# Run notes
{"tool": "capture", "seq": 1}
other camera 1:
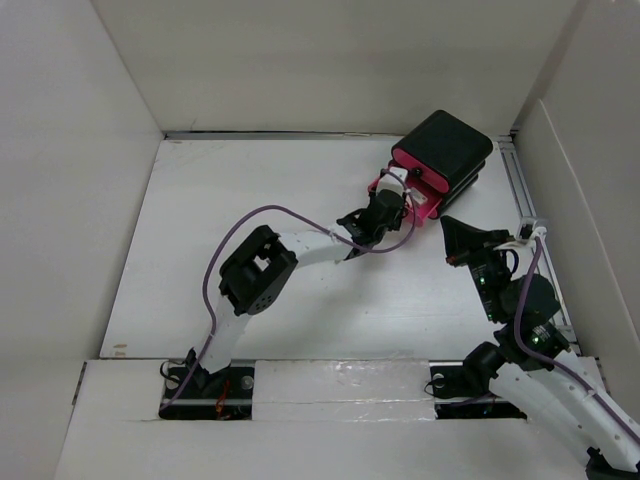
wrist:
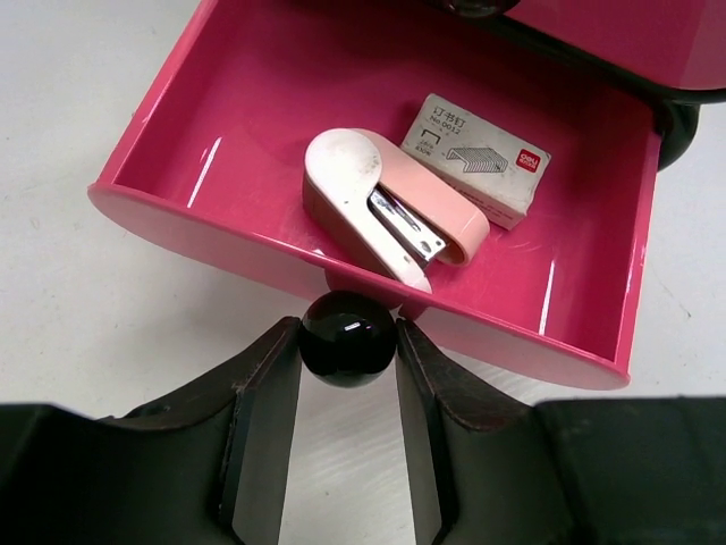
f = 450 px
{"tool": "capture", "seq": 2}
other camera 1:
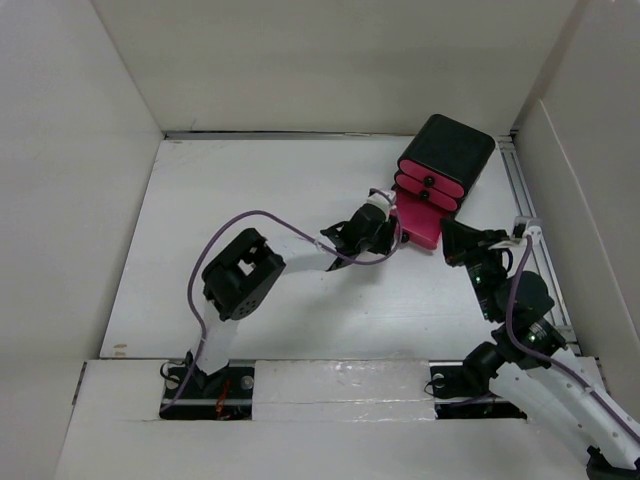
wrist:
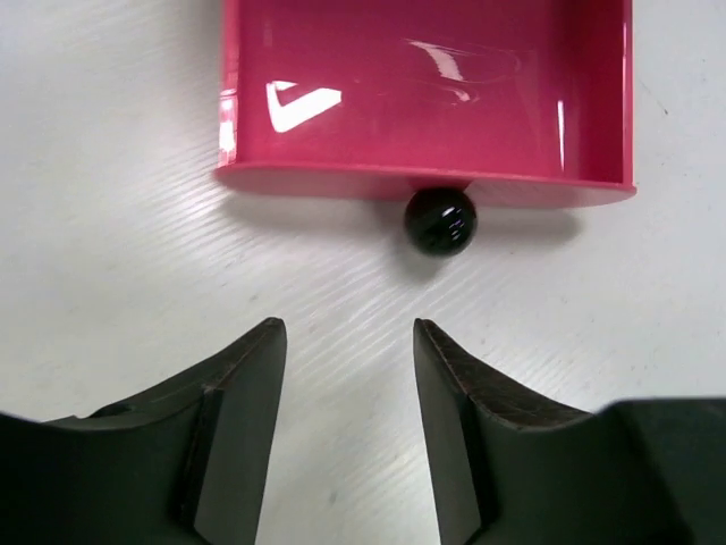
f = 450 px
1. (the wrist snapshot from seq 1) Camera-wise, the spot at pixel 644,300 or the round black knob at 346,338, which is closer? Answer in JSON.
{"estimate": "round black knob at 346,338"}
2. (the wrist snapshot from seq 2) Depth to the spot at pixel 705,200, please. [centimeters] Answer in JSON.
{"estimate_cm": 24.8}
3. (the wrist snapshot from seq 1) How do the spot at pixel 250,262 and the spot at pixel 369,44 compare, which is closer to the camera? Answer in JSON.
{"estimate": "spot at pixel 250,262"}
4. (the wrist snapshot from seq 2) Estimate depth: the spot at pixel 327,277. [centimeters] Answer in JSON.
{"estimate_cm": 19.3}
